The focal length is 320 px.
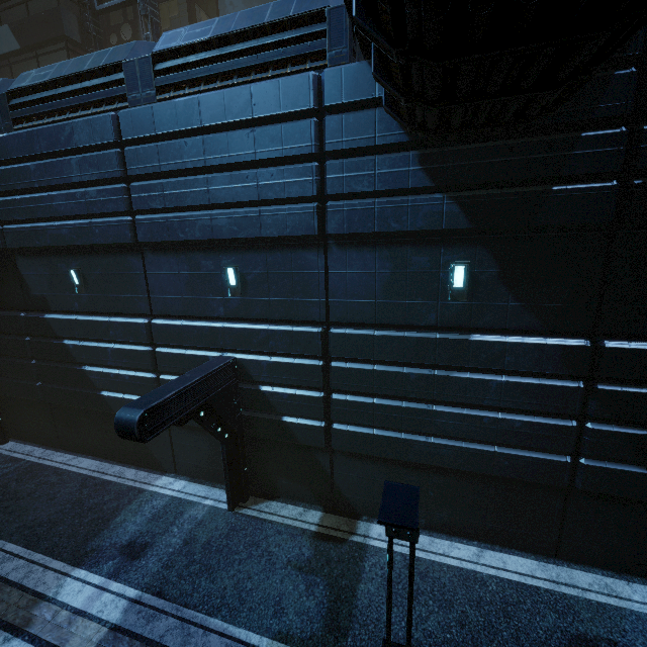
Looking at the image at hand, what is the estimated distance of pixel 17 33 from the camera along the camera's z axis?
20812 millimetres

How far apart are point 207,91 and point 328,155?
4.05 metres

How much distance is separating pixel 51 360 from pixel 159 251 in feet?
23.7

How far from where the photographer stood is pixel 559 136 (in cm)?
624

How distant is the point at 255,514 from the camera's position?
1010 centimetres

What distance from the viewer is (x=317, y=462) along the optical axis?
9.91 m

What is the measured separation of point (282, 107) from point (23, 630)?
519 inches

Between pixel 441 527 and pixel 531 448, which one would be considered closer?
pixel 531 448

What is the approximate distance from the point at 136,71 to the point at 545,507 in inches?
627

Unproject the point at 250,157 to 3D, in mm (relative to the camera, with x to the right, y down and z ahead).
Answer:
(-1848, -4193, 8156)

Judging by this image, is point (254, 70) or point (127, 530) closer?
point (254, 70)

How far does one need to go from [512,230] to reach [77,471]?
53.7 feet

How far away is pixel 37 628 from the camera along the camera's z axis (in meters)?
7.16

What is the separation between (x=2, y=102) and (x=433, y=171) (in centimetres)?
1412

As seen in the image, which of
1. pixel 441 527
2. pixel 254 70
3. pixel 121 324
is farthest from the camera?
pixel 121 324

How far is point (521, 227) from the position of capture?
6.79 metres

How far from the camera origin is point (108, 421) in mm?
12406

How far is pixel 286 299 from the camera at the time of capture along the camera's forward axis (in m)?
8.98

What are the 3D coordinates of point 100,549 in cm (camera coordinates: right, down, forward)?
(-623, 632, 905)

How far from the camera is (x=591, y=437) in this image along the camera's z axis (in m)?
7.25

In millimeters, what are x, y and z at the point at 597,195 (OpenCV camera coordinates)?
(5306, -2472, 6254)

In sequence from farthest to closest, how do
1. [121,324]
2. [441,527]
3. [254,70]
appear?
[121,324]
[441,527]
[254,70]
